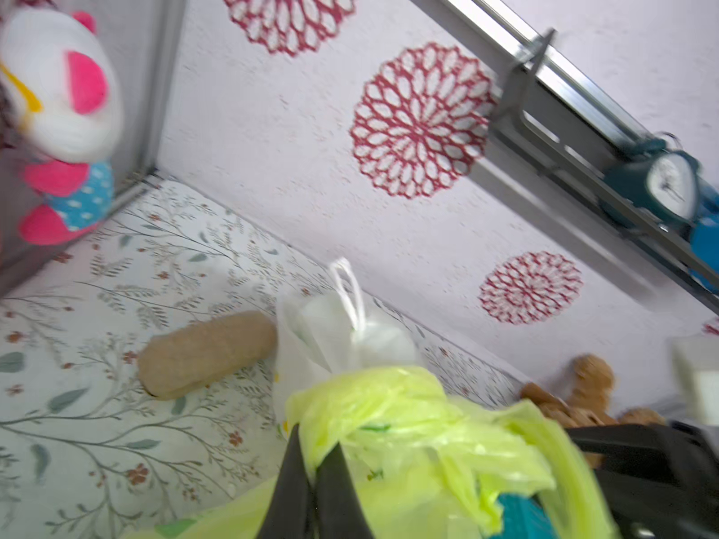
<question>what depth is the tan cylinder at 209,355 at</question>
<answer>30 centimetres.</answer>
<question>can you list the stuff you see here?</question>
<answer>yellow-green plastic bag, white bag, tan cylinder, soft toys, teal clock, metal rail, black gripper</answer>
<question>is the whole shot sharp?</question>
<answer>no, it's a bit soft, and things near the edges like the toy on the left look blurry.</answer>
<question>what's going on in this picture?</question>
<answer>a gripper is up close to a yellow-green plastic bag above a leafy patterned surface, with a white bag, a tan cylinder and some soft toys around it.</answer>
